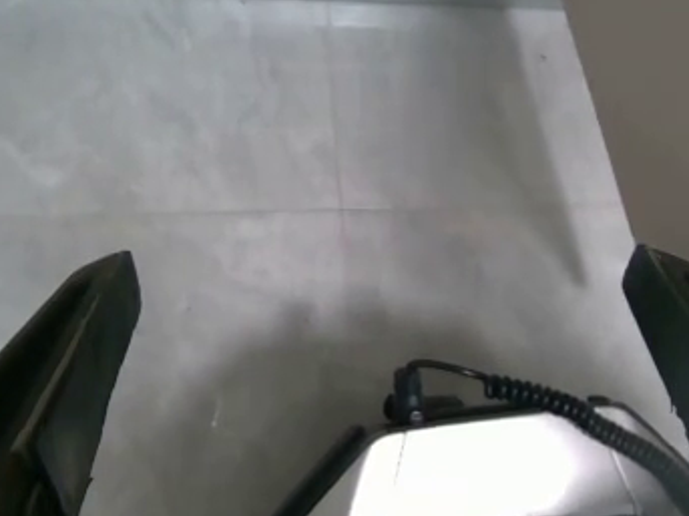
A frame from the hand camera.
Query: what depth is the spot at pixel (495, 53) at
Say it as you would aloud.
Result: ninety centimetres
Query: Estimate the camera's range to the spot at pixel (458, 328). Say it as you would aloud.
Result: eighty-three centimetres
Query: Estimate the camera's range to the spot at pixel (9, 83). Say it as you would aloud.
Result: seventy-six centimetres
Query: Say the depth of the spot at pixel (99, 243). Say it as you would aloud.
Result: seventy-five centimetres
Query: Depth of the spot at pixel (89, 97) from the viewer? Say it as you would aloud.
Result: seventy-seven centimetres
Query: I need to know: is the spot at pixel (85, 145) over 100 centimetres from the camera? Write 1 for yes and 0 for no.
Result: 0
